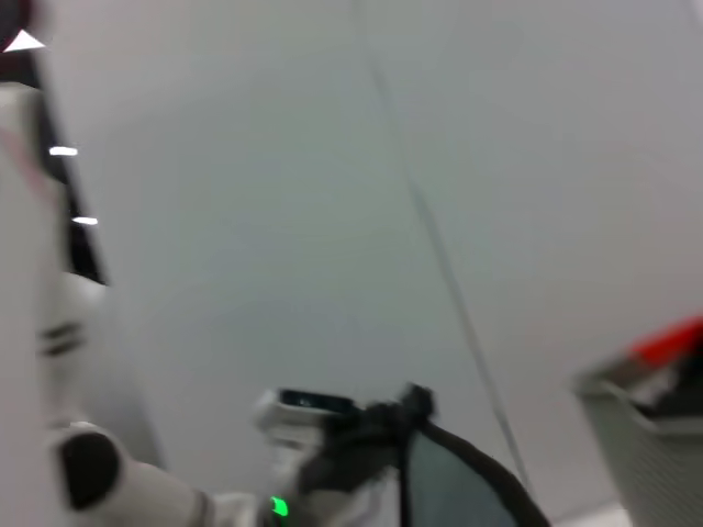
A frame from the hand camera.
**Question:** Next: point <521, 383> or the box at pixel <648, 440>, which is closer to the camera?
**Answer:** the box at pixel <648, 440>

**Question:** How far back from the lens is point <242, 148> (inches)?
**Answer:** 31.6 in

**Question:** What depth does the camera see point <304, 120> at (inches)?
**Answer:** 31.7 in

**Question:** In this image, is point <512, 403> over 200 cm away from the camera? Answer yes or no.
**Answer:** no

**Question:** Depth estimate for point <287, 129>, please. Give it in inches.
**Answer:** 31.7 in

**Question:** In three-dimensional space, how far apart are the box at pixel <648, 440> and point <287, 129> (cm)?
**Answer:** 52.0 cm

